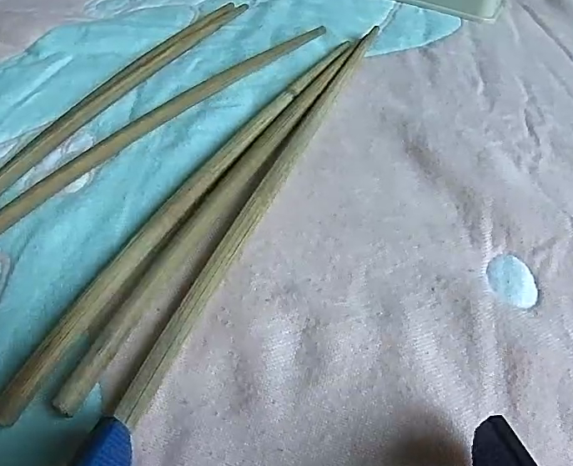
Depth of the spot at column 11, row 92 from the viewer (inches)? 9.1
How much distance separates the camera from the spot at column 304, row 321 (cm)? 14.4
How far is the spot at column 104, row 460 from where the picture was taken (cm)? 9.4
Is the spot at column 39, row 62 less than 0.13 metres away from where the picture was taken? No.
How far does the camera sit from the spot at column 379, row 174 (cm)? 19.0
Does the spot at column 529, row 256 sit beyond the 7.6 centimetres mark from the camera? Yes.
